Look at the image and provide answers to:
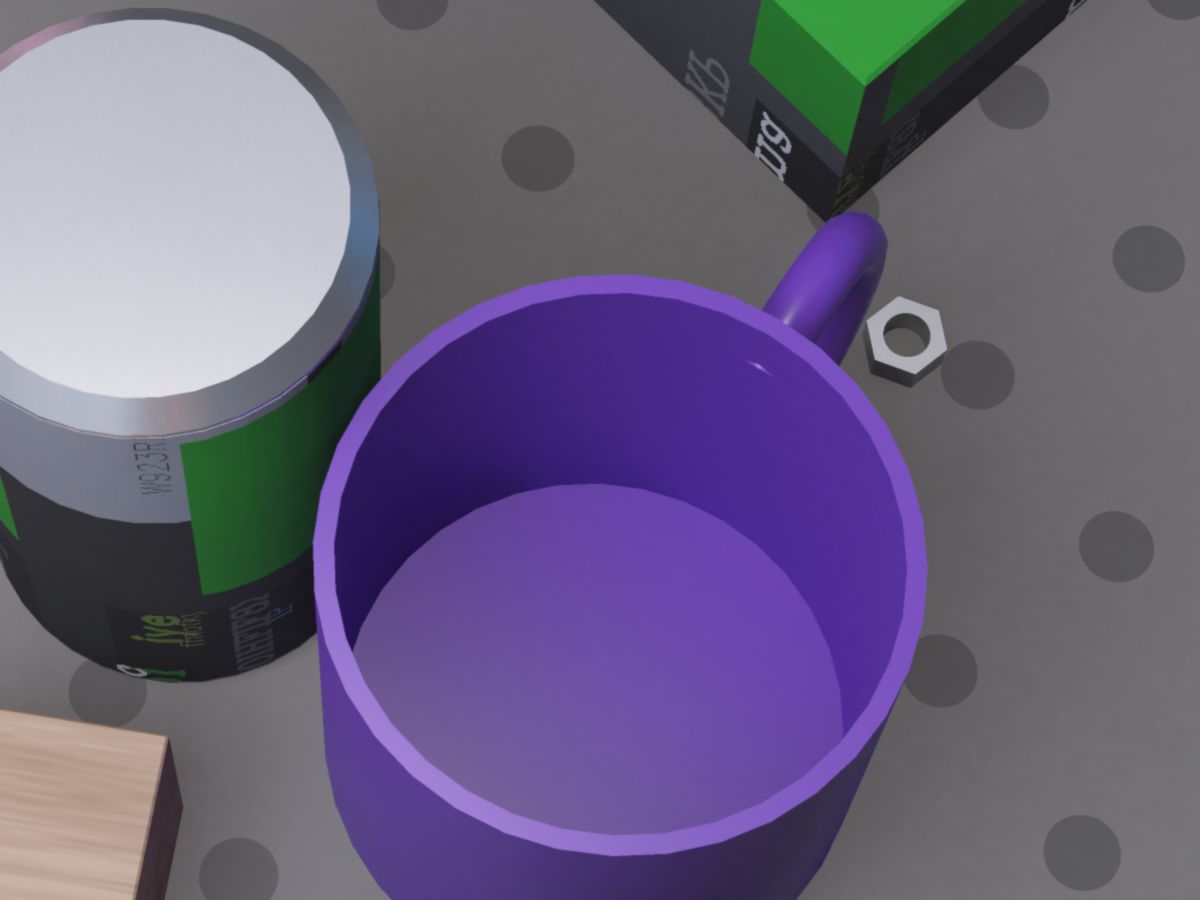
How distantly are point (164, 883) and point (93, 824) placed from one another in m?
0.04

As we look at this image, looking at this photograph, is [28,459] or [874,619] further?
[874,619]

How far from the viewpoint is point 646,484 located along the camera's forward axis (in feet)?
2.05

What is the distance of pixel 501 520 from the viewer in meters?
0.62

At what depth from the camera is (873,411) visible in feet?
1.79

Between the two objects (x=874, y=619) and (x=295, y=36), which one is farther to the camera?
(x=295, y=36)

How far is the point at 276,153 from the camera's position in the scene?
51.5 cm

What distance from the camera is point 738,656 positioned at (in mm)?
616

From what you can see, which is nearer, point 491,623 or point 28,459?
point 28,459

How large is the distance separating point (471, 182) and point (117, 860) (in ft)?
0.50

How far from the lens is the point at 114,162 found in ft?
1.68

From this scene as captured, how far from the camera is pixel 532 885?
541mm

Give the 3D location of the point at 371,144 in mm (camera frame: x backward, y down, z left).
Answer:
(-651, -54, 41)

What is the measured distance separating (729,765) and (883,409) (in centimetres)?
7.2

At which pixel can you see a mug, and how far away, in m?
(618, 590), 0.619 m

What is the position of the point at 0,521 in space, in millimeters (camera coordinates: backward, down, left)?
(-572, 11, 94)

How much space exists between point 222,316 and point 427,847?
94 millimetres

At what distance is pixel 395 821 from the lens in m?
0.55
